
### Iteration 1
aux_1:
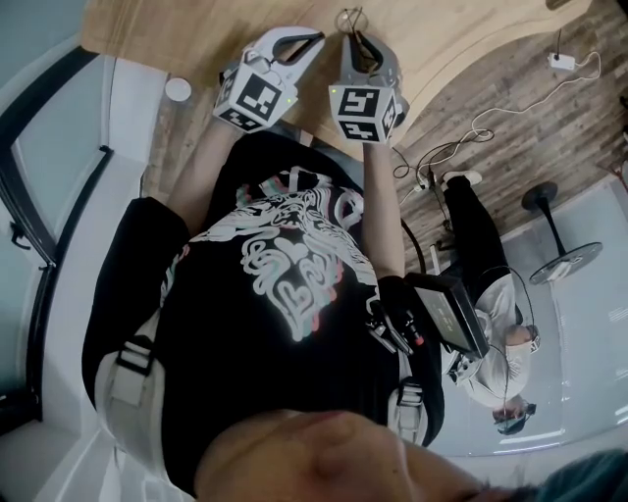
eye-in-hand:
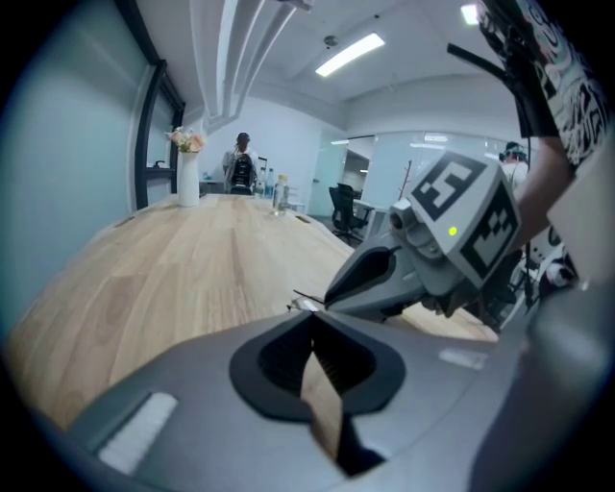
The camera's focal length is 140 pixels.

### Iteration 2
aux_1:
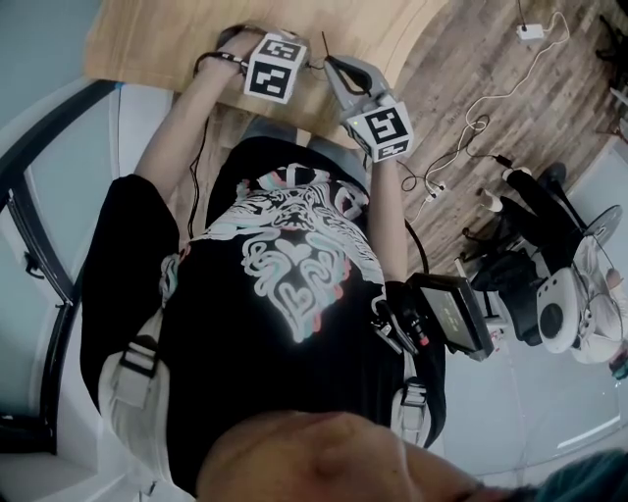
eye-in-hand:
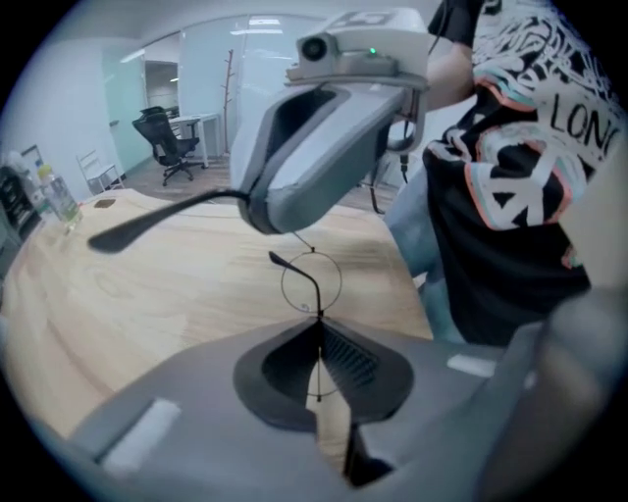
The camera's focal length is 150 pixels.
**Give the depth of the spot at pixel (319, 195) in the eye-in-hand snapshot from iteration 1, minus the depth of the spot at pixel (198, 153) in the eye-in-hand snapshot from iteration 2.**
2.26 metres

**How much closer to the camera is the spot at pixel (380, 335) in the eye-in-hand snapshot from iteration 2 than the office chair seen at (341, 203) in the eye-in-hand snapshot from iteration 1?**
2.28 metres

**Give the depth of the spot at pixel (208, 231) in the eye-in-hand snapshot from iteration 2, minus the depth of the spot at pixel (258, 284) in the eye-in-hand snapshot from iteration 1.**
-0.04 metres

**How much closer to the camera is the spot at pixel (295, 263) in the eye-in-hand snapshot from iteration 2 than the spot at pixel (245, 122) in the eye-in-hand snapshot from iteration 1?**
2.35 metres

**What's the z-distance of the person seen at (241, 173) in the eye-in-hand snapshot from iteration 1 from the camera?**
~1.88 metres

